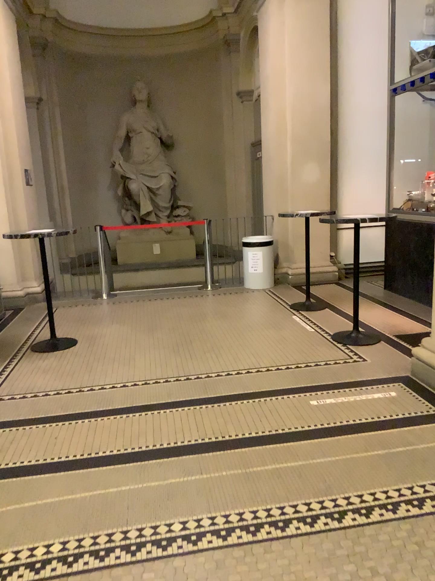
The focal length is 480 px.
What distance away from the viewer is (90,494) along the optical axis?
2.31 meters

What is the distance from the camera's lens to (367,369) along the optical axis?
3.65m

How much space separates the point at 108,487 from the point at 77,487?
0.52ft

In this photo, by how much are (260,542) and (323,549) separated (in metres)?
0.25

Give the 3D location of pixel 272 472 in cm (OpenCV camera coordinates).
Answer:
(28, 94, 241)

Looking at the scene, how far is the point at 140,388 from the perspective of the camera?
3551 mm

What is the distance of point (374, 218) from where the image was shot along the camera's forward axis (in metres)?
4.22

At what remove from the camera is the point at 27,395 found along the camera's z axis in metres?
3.49

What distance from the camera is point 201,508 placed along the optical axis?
2.16 m

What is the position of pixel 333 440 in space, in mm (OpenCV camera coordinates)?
(651, 871, 2686)

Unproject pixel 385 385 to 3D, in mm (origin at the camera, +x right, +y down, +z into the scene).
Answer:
(1178, 710, 3361)

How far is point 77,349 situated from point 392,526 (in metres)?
3.20

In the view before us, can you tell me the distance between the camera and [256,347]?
4293mm

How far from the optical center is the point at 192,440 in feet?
9.03

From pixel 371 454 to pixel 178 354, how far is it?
6.72ft

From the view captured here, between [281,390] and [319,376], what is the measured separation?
1.22 feet

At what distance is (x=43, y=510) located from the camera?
2199mm
